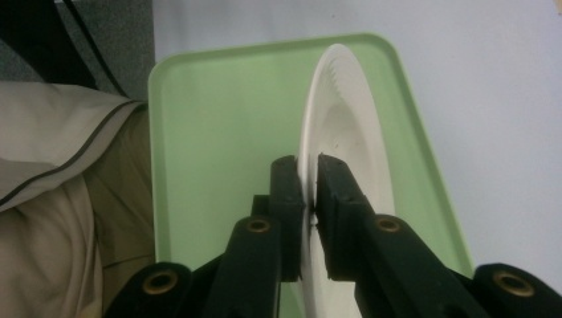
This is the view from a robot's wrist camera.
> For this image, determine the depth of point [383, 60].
32.4 cm.
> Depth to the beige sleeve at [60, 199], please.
27.6 cm.
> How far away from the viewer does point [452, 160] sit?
29.2 cm.
